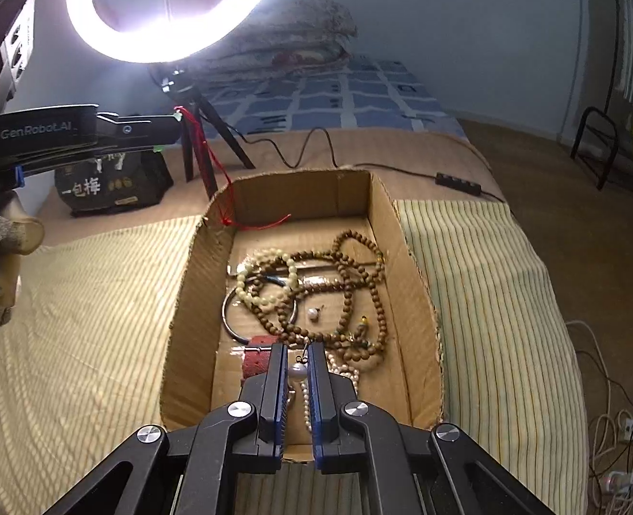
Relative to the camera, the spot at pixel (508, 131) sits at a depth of 53.9 in.
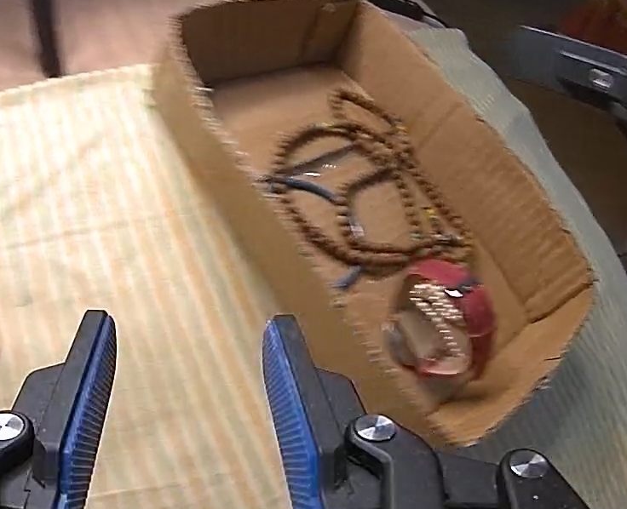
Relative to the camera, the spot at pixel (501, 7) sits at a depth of 60.5 in.
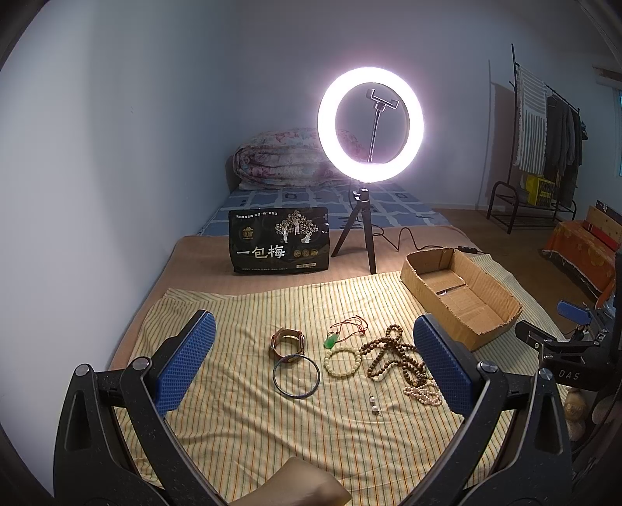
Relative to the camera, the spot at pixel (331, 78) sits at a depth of 55.7 in.
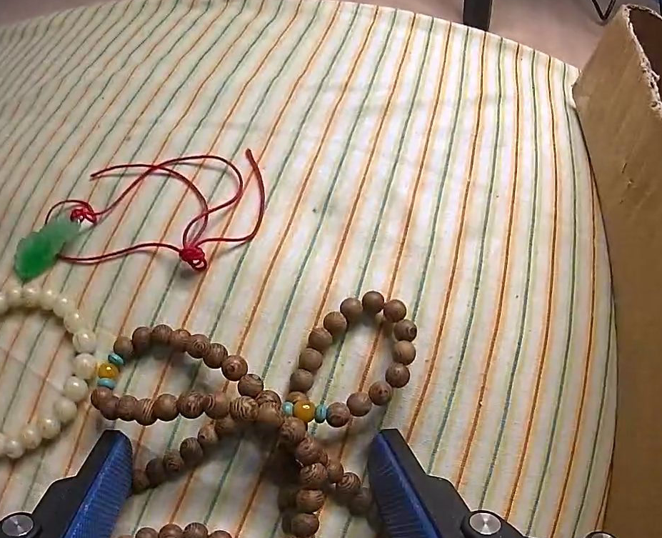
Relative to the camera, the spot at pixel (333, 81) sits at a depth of 6.9 in.
